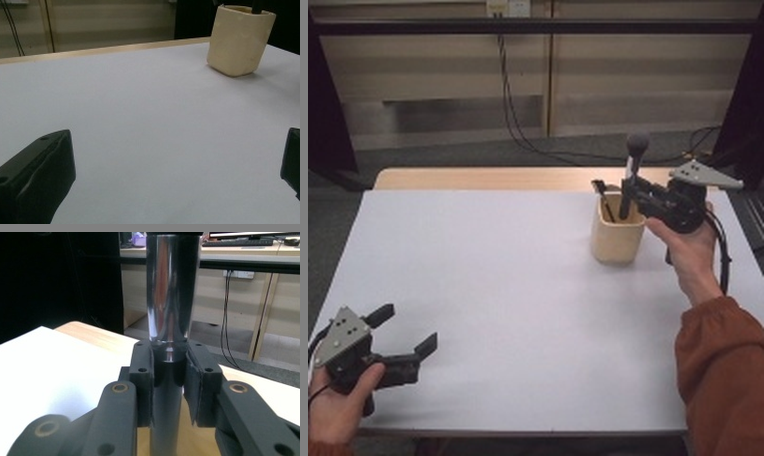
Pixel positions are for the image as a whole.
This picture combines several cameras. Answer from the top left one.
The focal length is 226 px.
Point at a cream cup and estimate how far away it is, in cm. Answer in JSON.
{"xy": [239, 38], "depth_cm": 37.6}
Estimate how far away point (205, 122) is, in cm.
29.0
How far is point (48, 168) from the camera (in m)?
0.07
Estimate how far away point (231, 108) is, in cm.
32.6
